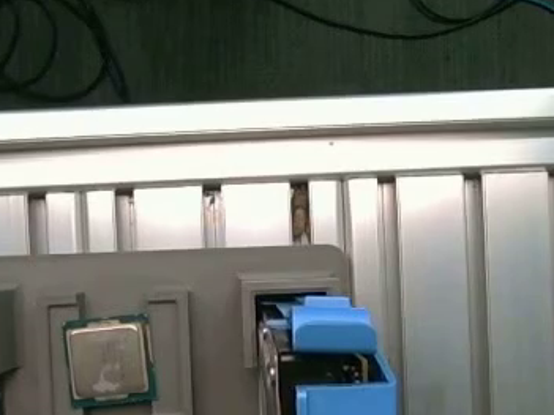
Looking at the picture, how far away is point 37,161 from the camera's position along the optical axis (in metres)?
0.289

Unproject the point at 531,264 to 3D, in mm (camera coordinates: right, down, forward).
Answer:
(119, 27, 289)

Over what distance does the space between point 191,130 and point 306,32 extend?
93.6cm

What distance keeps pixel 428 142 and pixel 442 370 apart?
10.6 cm

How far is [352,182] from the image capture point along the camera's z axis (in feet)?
0.954

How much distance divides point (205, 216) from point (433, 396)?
13.4cm

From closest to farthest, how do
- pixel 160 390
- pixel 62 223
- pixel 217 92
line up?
pixel 160 390 < pixel 62 223 < pixel 217 92

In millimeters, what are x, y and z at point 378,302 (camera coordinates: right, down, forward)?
(46, 44, 285)

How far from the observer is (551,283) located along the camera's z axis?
0.289m

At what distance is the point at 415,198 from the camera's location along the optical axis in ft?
0.954

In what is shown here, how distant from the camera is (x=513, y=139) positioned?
29.5cm

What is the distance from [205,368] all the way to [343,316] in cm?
15.9

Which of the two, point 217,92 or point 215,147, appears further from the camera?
point 217,92

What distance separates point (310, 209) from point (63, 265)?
113 millimetres

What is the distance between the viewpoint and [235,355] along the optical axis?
272mm

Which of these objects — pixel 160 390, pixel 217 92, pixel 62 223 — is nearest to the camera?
pixel 160 390

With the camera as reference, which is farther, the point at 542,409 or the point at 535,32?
the point at 535,32

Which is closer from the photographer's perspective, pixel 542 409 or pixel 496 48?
pixel 542 409

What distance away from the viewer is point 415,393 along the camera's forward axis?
0.925ft

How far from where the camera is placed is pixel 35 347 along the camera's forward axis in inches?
10.61

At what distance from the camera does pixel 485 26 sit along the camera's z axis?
1184mm

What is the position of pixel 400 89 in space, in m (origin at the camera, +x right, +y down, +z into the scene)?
(0.226, -0.215, 1.174)

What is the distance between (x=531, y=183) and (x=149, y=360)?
0.192 meters
